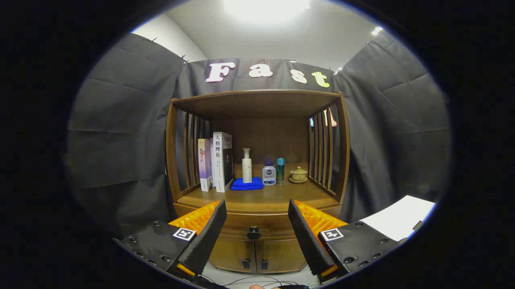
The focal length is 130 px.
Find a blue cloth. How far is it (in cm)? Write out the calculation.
Position in the image: (240, 186)
Edge pixels: (232, 184), (262, 182)
Apparent span = sqrt((262 - 232)^2 + (184 - 182)^2) = 30 px
Physical span: about 12.0 cm
Distance = focal length * physical span / apparent span = 130 * 12.0 / 30 = 52.0 cm
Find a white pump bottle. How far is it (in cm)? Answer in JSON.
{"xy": [246, 161], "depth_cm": 57.1}
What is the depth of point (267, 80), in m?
1.072
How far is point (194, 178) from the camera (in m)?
0.479
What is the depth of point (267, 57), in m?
1.148
